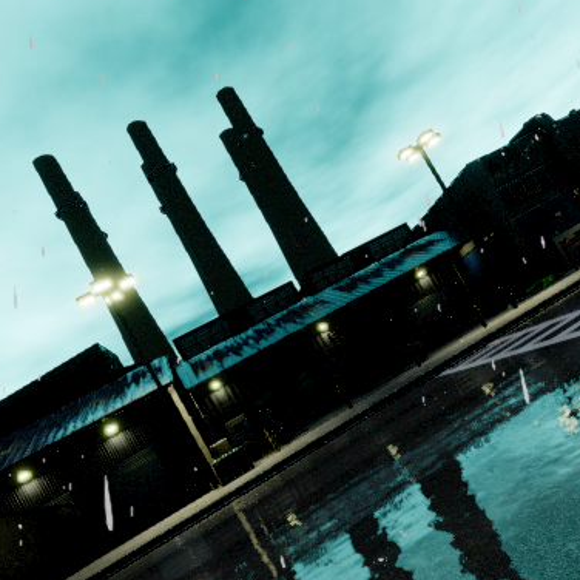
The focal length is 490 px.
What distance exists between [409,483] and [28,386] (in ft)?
95.6

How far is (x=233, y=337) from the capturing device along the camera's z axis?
3967 centimetres

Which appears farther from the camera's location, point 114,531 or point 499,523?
point 114,531

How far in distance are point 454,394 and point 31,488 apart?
2617cm

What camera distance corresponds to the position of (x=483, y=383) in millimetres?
10720

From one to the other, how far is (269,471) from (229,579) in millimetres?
9533

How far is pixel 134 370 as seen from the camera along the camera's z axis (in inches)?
1192

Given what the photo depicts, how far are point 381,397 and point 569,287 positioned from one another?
9.16 metres

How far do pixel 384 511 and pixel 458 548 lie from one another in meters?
2.19

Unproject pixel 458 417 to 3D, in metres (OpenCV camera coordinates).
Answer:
(3.21, 2.43, 8.79)

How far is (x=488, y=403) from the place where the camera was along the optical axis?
27.9 feet

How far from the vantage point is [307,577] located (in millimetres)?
5267

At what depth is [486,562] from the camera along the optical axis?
11.2ft

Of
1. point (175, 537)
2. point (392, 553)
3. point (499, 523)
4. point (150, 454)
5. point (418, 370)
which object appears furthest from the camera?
point (150, 454)

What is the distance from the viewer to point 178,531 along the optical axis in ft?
51.4

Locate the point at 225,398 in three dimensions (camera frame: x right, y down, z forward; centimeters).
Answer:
(-450, 821, 3628)

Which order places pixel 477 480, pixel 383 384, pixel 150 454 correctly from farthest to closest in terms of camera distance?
pixel 150 454
pixel 383 384
pixel 477 480

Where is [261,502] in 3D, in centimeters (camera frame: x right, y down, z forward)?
(-69, 553, 1234)

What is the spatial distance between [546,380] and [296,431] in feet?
78.8

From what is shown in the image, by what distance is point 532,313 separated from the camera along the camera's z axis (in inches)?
744

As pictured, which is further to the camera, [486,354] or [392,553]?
[486,354]

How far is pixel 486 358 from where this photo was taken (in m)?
14.4

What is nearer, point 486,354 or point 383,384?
point 486,354
